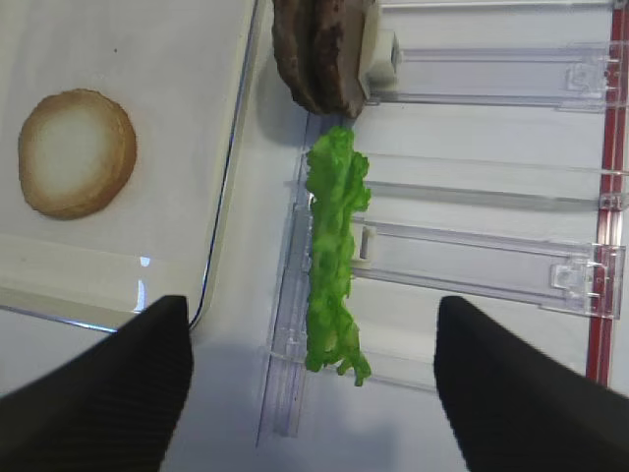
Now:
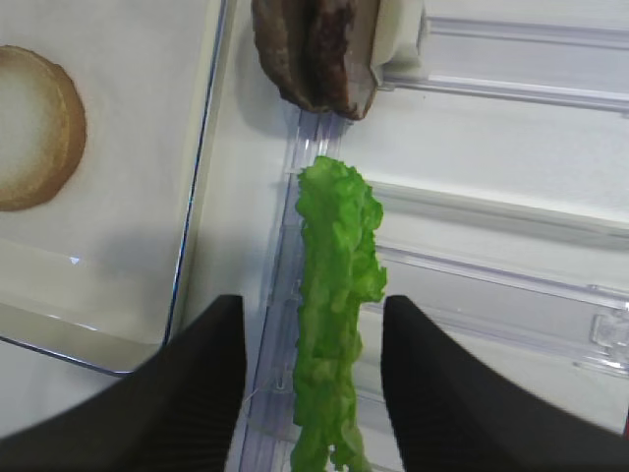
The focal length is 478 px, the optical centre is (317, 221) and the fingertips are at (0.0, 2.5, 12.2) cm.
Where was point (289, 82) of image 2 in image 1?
[298, 82]
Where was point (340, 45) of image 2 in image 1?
[334, 51]
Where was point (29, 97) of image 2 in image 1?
[93, 125]
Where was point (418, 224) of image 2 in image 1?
[404, 204]
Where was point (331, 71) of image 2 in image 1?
[328, 70]
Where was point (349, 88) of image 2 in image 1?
[342, 86]
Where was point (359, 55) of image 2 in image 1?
[349, 69]
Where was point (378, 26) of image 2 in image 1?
[362, 47]
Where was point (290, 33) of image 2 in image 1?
[299, 46]
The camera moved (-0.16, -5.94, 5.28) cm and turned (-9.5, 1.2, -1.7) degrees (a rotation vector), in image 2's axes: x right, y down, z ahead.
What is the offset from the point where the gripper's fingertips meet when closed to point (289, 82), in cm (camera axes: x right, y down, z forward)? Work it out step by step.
In image 1: (298, 82)
Lens distortion: small
Without the rotation = (298, 82) rotated by (9.5, -1.2, 1.7) degrees = (292, -10)
Shift in y = -10 - 82 = -92 px
Pixels from centre = -10 - 221 = -231 px
Depth = (focal length × move down - pixels from centre × move ahead) / shift = (478 × (-5.94) - (-231) × 5.28) / (-92) = (-2839.32 - (-1219.68)) / (-92) = -1619.64 / (-92) = 17.6 cm
Right of the camera = (x - centre x) × depth / focal length = (289 - 317) × 17.6 / 478 = -1.0 cm
Down from the camera = (y - centre y) × depth / focal length = (82 - 221) × 17.6 / 478 = -5.1 cm
From the fingertips = (right, down, depth) - fingertips = (-1.0, -5.1, 17.6) - (0.0, 2.5, 12.2) = (-1.0, -7.6, 5.4) cm
Would the fingertips close on that exact spot? no
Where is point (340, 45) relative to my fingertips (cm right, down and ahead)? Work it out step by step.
In image 1: (334, 51)
Lens distortion: small
Without the rotation = (334, 51) rotated by (9.5, -1.2, 1.7) degrees = (332, -44)
Shift in y = -44 - 45 = -89 px
Pixels from centre = -44 - 221 = -265 px
Depth = (focal length × move down - pixels from centre × move ahead) / shift = (478 × (-5.94) - (-265) × 5.28) / (-89) = (-2839.32 - (-1399.2)) / (-89) = -1440.12 / (-89) = 16.2 cm
Right of the camera = (x - centre x) × depth / focal length = (340 - 317) × 16.2 / 478 = 0.8 cm
Down from the camera = (y - centre y) × depth / focal length = (45 - 221) × 16.2 / 478 = -6.0 cm
From the fingertips = (right, down, depth) - fingertips = (0.8, -6.0, 16.2) - (0.0, 2.5, 12.2) = (0.8, -8.5, 4.0) cm
Would the fingertips close on that exact spot? no
